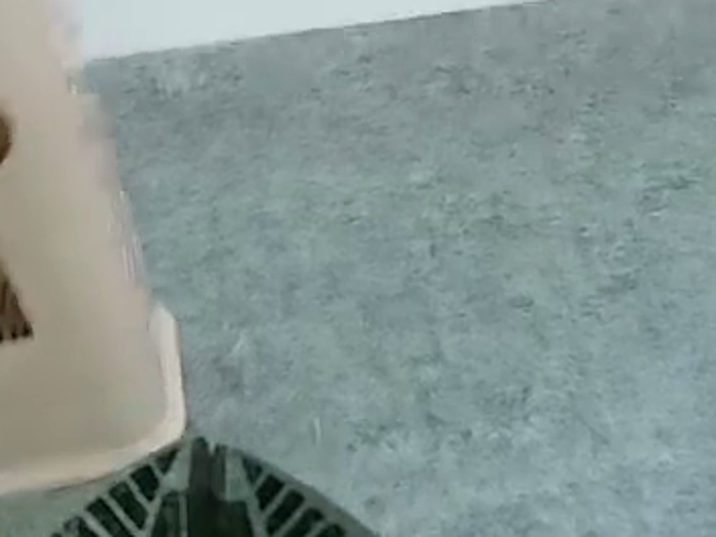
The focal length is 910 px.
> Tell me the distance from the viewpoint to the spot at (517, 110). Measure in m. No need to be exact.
Estimated at 0.38m.
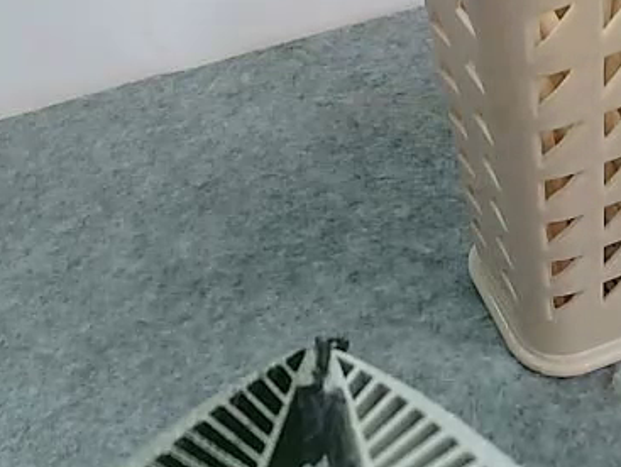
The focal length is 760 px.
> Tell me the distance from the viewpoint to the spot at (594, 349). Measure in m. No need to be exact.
Estimated at 0.24m.
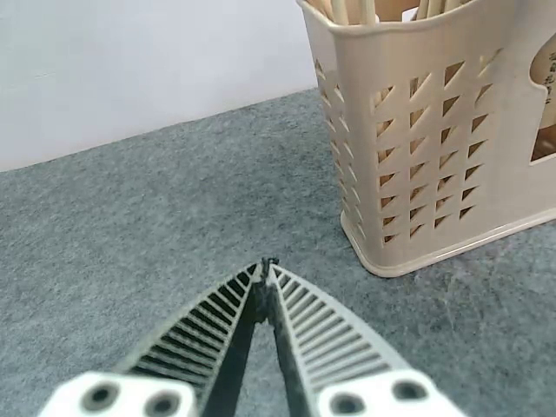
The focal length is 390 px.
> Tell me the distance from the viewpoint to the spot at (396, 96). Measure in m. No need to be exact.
Estimated at 0.16m.
